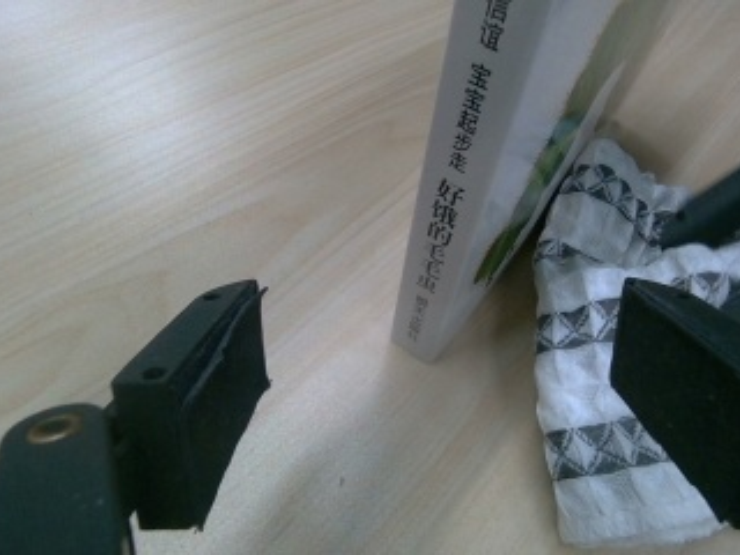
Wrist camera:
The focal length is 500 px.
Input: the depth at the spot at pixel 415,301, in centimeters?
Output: 14.3
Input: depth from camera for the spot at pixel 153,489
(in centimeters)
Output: 6.9
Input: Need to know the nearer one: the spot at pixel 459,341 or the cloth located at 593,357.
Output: cloth located at 593,357
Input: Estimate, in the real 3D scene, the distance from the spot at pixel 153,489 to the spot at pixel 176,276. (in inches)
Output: 4.6
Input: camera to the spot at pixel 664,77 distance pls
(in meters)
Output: 0.281
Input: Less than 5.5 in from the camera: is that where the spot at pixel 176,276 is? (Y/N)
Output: N
